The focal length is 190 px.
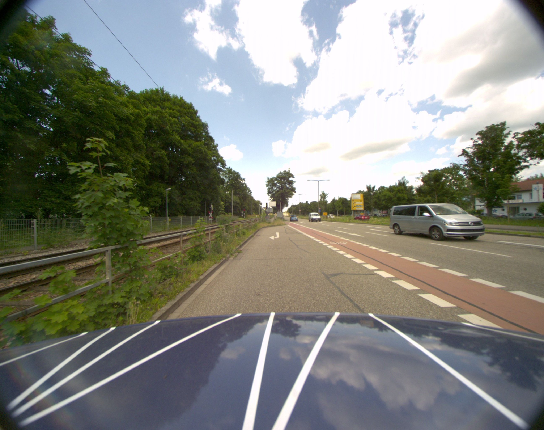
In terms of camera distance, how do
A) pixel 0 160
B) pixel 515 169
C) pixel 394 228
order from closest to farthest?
pixel 394 228, pixel 0 160, pixel 515 169

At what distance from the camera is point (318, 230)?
59.1 ft

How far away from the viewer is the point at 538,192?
3749cm

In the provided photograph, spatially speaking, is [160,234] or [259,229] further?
[259,229]

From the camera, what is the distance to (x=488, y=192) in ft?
98.8

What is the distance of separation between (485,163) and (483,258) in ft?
119

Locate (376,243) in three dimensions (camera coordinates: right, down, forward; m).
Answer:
(5.43, 1.39, 10.01)

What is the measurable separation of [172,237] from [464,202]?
8246 centimetres

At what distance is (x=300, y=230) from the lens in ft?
60.5

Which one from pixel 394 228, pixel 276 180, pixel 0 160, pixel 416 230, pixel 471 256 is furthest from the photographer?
pixel 276 180

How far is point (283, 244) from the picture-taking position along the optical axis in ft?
34.7

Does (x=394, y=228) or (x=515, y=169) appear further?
(x=515, y=169)

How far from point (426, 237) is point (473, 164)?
30912mm

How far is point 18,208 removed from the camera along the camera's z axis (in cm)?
1099

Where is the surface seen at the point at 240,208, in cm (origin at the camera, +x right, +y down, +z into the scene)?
(-1140, -287, 6660)

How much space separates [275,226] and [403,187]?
101 feet

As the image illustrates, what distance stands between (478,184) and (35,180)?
5162 centimetres

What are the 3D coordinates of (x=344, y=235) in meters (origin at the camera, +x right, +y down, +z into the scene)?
(5.16, 1.35, 13.79)

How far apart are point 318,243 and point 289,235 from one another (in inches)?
191

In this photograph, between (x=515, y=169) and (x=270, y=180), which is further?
(x=270, y=180)

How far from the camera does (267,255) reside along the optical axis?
26.2ft

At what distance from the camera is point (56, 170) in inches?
510

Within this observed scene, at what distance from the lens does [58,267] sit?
19.5 ft
